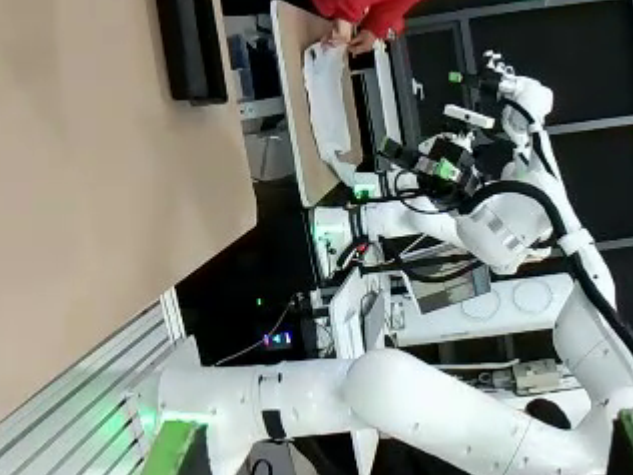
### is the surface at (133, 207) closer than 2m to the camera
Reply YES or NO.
YES.

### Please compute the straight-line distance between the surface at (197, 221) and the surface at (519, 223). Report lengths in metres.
0.482

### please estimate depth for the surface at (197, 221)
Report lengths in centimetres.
92.6

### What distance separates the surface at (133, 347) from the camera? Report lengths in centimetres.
98.1

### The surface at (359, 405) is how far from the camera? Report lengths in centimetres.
94.2

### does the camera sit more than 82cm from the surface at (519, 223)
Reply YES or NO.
YES.

